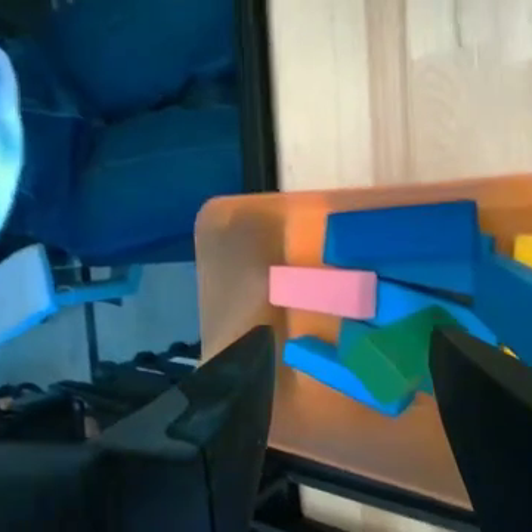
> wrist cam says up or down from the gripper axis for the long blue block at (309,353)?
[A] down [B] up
A
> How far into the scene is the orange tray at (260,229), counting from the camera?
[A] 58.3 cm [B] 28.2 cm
B
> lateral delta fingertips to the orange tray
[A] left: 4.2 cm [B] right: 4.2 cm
A
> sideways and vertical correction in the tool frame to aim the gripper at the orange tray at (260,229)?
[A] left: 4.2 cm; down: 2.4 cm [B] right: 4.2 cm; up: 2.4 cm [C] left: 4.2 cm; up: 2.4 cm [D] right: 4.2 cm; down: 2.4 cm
A
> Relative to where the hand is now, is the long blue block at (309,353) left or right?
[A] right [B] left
B
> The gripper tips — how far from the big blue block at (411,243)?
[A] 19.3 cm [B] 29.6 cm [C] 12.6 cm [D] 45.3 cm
C
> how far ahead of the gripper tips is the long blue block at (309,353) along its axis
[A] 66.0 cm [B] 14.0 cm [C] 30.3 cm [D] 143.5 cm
B
